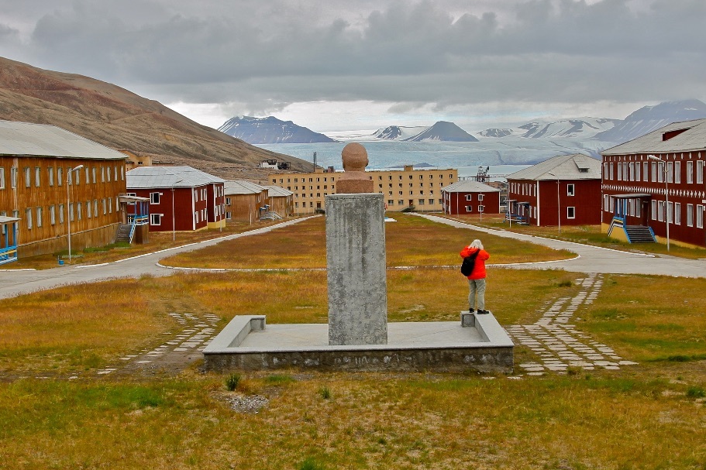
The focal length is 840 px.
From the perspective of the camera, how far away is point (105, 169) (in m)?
76.5

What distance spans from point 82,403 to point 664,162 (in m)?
58.0

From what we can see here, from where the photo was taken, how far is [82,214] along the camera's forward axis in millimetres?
69609

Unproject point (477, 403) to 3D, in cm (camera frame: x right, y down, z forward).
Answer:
(204, 277, 1397)

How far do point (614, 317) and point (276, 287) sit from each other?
1471cm

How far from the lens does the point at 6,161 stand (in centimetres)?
5511

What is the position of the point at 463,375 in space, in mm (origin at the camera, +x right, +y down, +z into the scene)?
(2148, 2762, 16647)

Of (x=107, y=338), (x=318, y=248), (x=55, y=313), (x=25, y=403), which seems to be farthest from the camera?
(x=318, y=248)

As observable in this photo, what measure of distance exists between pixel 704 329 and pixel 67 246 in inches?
2068

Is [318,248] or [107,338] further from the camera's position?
[318,248]

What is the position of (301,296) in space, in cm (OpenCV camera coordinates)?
(-192, 232, 3149)

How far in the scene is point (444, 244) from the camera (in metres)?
66.9

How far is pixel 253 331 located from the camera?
836 inches

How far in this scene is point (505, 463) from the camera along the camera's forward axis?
36.3ft

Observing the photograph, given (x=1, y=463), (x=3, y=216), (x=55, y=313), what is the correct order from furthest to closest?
(x=3, y=216) > (x=55, y=313) > (x=1, y=463)

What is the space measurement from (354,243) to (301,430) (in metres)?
5.47

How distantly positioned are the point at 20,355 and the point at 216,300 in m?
11.6

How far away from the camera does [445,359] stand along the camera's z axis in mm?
17038

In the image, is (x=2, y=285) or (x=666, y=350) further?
(x=2, y=285)

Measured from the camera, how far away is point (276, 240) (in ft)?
252

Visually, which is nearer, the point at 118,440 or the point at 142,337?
the point at 118,440

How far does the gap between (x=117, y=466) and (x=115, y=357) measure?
8957 mm

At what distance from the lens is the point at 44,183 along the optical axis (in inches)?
2410
